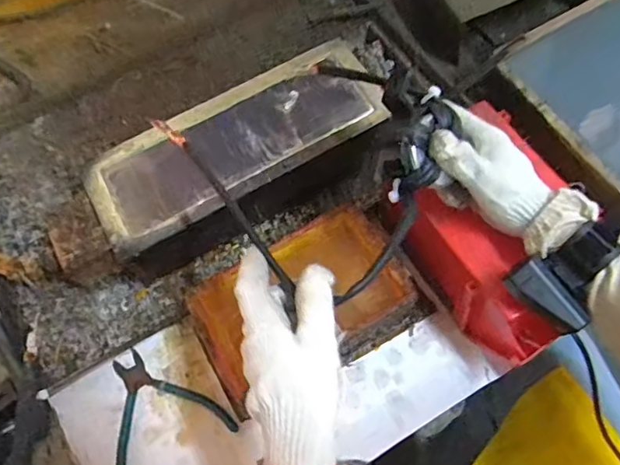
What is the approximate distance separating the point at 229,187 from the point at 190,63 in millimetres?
294

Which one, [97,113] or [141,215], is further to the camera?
[97,113]

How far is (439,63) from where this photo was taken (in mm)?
800

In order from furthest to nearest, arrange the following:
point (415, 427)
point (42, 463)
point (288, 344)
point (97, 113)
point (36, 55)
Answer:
point (36, 55) > point (97, 113) > point (42, 463) > point (415, 427) > point (288, 344)

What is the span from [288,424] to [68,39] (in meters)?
0.777

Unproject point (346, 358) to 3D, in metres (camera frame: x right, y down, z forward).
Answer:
(0.040, 0.133, 0.584)

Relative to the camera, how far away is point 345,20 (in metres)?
0.793

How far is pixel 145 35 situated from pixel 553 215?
26.99 inches

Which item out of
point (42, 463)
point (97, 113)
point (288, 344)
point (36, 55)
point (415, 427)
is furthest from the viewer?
point (36, 55)

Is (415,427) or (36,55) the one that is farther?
(36,55)

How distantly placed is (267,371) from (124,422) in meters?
0.299

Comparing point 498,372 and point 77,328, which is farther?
point 77,328

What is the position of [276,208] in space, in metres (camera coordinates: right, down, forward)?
(-0.039, -0.029, 0.672)

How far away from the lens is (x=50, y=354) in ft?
2.077

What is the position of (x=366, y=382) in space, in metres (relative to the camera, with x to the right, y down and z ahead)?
(0.060, 0.156, 0.574)

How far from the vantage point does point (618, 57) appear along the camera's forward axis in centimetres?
134.7

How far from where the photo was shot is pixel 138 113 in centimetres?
78.2

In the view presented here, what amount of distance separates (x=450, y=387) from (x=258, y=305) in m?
0.266

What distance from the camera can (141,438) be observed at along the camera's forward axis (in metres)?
0.584

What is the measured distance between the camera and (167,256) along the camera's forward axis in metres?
0.656

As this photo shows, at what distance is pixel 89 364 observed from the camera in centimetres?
62.3

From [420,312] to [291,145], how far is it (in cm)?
23.4

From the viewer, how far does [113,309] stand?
65.2 cm
